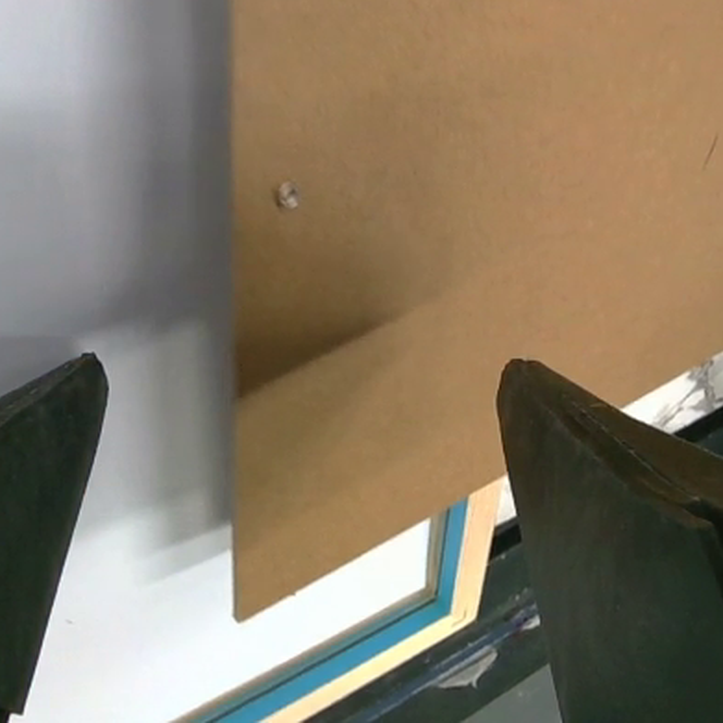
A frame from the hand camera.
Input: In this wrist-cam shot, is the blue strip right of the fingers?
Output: Yes
